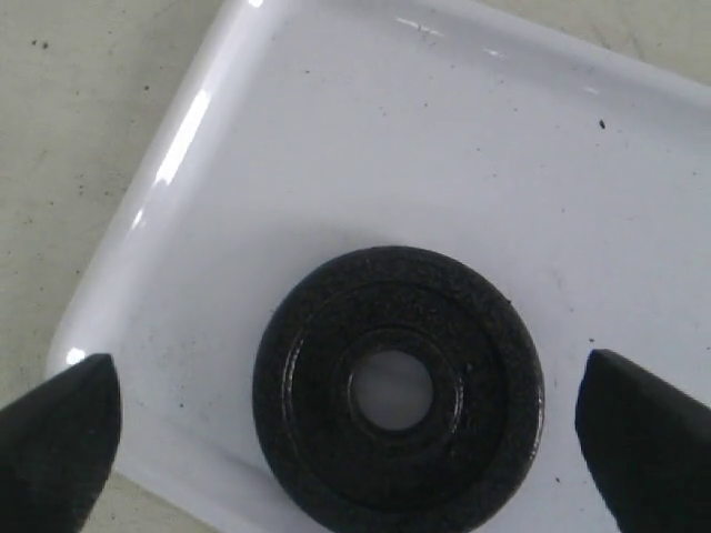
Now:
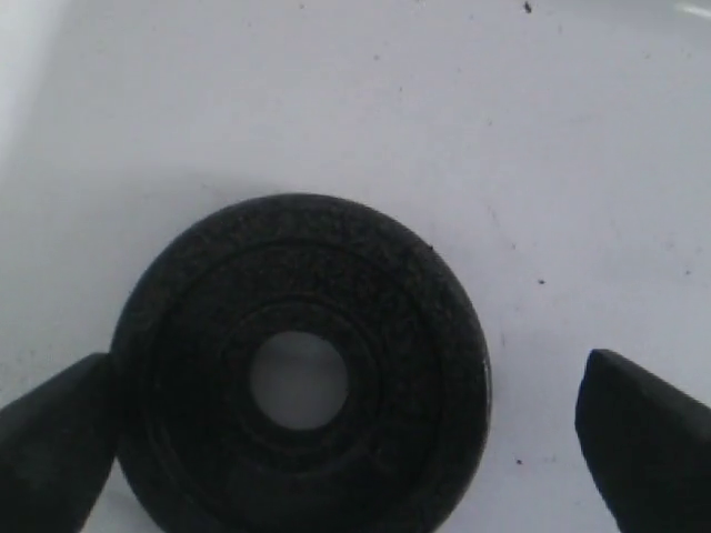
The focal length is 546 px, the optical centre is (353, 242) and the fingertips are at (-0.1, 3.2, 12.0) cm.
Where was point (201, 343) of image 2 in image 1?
[326, 350]
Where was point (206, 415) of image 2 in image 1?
[324, 401]
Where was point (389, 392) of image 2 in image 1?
[465, 407]
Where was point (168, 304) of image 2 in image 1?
[306, 318]
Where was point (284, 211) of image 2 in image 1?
[401, 259]
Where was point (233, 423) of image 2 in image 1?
[344, 410]
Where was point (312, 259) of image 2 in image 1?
[416, 298]
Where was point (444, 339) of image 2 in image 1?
[512, 372]
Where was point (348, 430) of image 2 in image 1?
[430, 433]
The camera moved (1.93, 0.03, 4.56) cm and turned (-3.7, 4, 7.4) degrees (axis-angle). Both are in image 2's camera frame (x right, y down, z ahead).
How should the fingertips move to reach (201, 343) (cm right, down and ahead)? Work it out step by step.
Same point in image 1: (326, 350)
Lens distortion: small
Corrected for the turn = (326, 350) rotated by (3.7, -4, -7.4) degrees = (300, 319)
Disparity in x = 300 − 201 = 99 px
Pixels from centre = 300 − 353 = -53 px
Depth = (focal length × move right − pixels from centre × move ahead) / disparity = (546 × 1.93 − (-53) × 4.56) / 99 = (1053.78 − (-241.68)) / 99 = 1295.46 / 99 = 13.1 cm
Right of the camera = (x − centre x) × depth / focal length = (201 − 353) × 13.1 / 546 = -3.6 cm
Down from the camera = (y − centre y) × depth / focal length = (343 − 242) × 13.1 / 546 = 2.4 cm
From the fingertips = (right, down, depth) − fingertips = (-3.6, 2.4, 13.1) − (-0.1, 3.2, 12.0) = (-3.5, -0.8, 1.1) cm
Is that point where the fingertips would close? maybe
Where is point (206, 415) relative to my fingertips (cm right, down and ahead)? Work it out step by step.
Same point in image 1: (324, 401)
Lens distortion: small
Corrected for the turn = (324, 401) rotated by (3.7, -4, -7.4) degrees = (305, 369)
Disparity in x = 305 − 206 = 99 px
Pixels from centre = 305 − 353 = -48 px
Depth = (focal length × move right − pixels from centre × move ahead) / disparity = (546 × 1.93 − (-48) × 4.56) / 99 = (1053.78 − (-218.88)) / 99 = 1272.66 / 99 = 12.9 cm
Right of the camera = (x − centre x) × depth / focal length = (206 − 353) × 12.9 / 546 = -3.5 cm
Down from the camera = (y − centre y) × depth / focal length = (415 − 242) × 12.9 / 546 = 4.1 cm
From the fingertips = (right, down, depth) − fingertips = (-3.5, 4.1, 12.9) − (-0.1, 3.2, 12.0) = (-3.4, 0.9, 0.9) cm
Is that point where the fingertips would close? maybe
